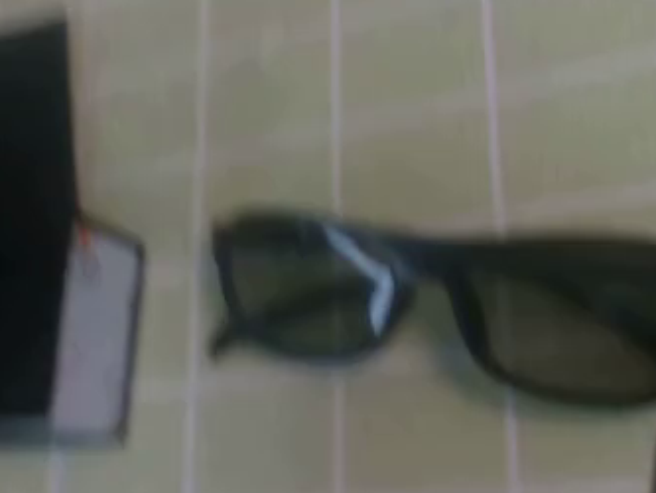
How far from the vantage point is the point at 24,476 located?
0.432m

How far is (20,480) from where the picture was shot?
1.418 feet

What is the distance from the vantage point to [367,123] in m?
0.414

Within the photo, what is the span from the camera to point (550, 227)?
1.214ft

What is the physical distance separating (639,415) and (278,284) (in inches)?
5.10

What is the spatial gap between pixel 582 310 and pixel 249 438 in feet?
0.382

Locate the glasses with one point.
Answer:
(483, 304)

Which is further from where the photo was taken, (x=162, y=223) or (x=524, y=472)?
(x=162, y=223)

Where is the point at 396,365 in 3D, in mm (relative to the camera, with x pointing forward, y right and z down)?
(380, 22, 38)

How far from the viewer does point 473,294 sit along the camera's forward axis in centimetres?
37.5

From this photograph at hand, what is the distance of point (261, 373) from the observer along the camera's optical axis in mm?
402

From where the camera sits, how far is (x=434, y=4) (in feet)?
1.375

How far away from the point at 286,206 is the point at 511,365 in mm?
102

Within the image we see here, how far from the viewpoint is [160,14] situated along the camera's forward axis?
479 mm

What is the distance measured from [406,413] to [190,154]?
136mm

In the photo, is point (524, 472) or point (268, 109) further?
point (268, 109)

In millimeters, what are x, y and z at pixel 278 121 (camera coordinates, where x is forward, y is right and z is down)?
(432, -18, -45)
